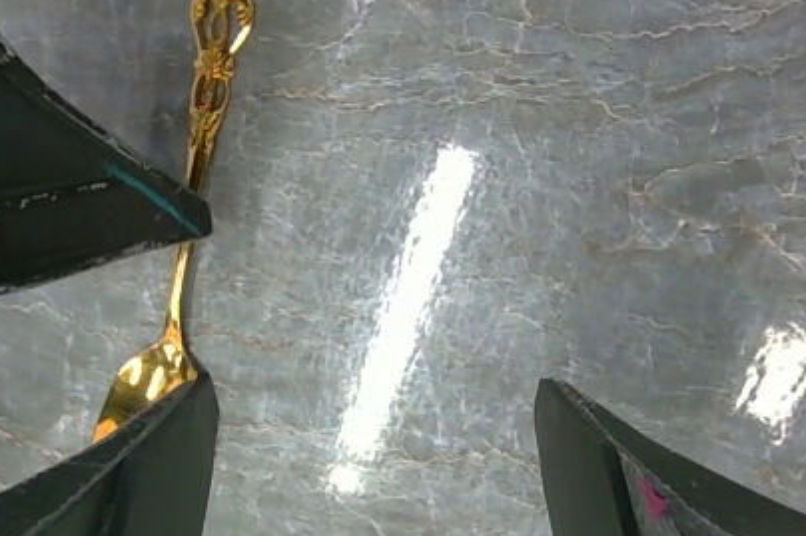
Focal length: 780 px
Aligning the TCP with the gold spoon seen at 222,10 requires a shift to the left.
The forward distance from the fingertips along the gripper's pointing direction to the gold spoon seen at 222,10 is 18 centimeters.
